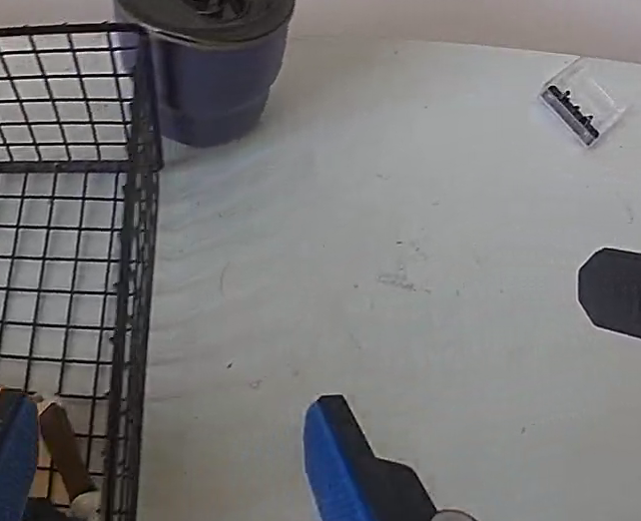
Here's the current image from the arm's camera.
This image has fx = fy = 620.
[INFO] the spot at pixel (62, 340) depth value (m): 0.232
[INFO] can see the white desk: Yep
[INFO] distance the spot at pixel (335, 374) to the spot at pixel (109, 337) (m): 0.094
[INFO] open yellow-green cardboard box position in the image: No open yellow-green cardboard box in this image
